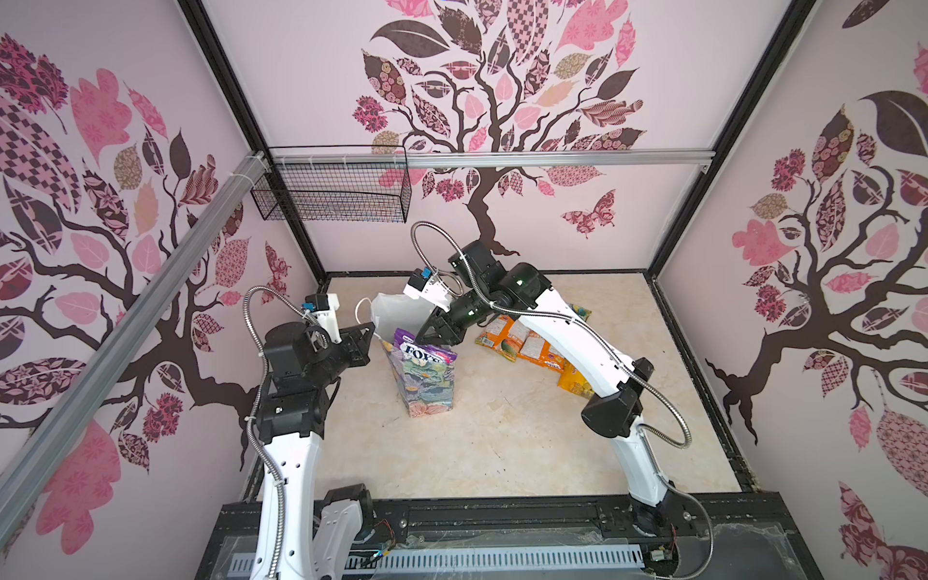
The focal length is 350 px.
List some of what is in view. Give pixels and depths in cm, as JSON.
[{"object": "black wire basket", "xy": [381, 193], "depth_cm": 81.6}, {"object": "black base frame", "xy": [761, 538], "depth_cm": 73.6}]
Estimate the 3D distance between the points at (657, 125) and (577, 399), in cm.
74.6
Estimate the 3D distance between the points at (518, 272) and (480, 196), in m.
0.59
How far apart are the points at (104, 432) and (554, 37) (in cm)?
108.6
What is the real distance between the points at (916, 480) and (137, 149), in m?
1.36
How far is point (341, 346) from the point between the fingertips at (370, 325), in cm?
10.8
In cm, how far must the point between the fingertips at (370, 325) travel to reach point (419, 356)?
11.9
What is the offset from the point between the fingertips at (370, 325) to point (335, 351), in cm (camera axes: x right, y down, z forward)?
-2.6, 3.9, -11.6
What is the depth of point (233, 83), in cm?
77.1
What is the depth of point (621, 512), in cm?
76.2
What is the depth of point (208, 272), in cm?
73.8
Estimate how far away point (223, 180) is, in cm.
79.1
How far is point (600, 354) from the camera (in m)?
0.52
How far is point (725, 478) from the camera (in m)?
0.82
